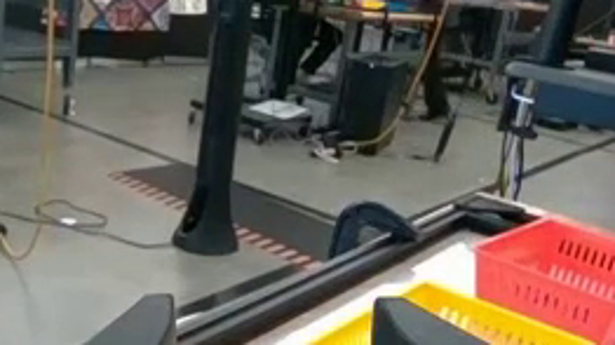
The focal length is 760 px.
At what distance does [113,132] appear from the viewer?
14.153ft

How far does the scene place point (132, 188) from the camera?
3491 mm

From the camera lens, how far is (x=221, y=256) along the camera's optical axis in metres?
2.926

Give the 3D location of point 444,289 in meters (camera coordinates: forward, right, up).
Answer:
(0.493, 0.084, -0.075)

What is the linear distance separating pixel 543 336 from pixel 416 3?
16.351 feet

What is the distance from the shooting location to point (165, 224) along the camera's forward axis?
3.142 metres

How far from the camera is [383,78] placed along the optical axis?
15.375 ft

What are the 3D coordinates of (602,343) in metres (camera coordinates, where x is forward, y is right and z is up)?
(0.559, 0.204, -0.121)

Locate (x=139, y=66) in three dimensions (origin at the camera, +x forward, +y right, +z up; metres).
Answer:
(6.152, -1.392, 0.865)

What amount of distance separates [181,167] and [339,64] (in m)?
1.460

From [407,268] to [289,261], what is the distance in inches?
90.98

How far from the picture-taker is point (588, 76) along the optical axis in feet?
3.726

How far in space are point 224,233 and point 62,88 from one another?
2.501m

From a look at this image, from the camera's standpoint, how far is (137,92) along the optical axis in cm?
537.4

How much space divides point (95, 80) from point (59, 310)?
3507 mm

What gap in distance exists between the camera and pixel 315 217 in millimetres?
3489

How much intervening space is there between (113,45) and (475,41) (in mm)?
2750

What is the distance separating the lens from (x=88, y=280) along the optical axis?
8.294ft
